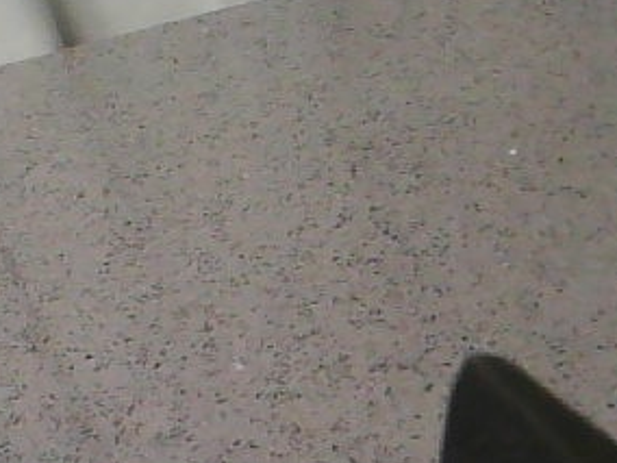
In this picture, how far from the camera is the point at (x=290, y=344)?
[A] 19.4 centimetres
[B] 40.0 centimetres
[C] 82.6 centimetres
[B]
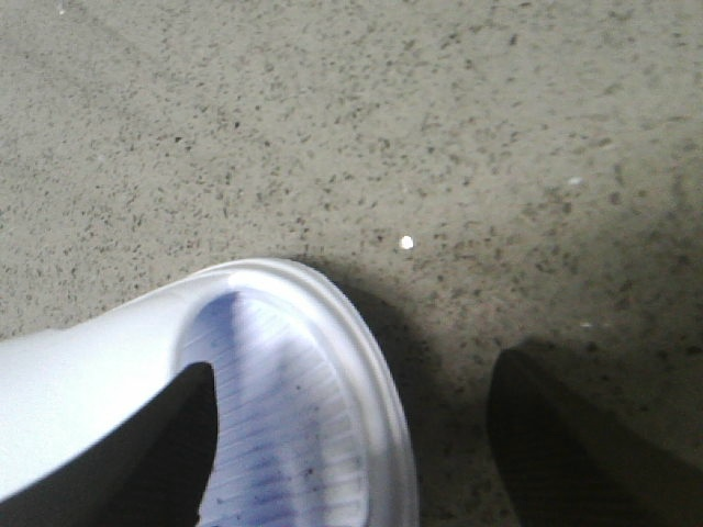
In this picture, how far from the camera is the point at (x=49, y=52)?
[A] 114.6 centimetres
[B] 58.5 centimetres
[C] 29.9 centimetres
[C]
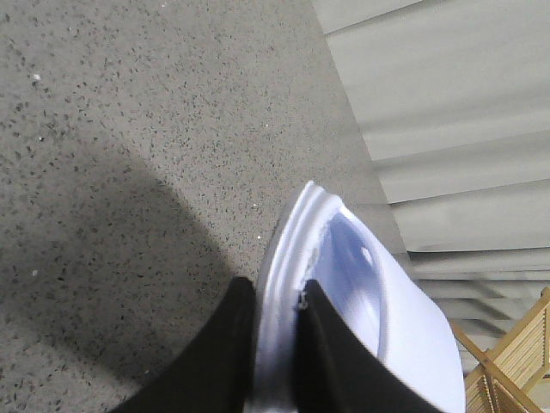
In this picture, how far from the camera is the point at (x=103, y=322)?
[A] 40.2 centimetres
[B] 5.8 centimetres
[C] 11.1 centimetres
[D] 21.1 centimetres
[D]
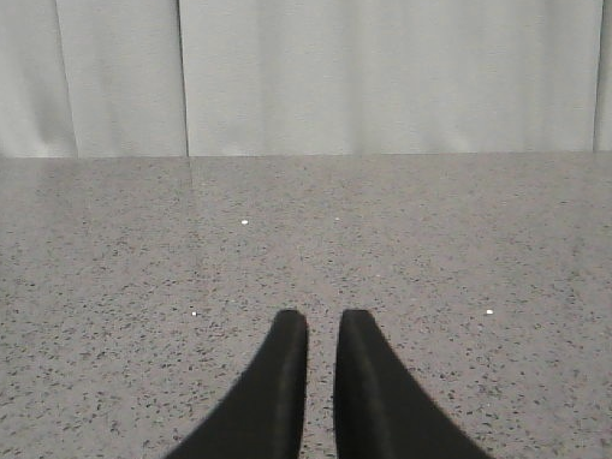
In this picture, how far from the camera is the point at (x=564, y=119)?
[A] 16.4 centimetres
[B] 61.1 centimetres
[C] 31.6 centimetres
[B]
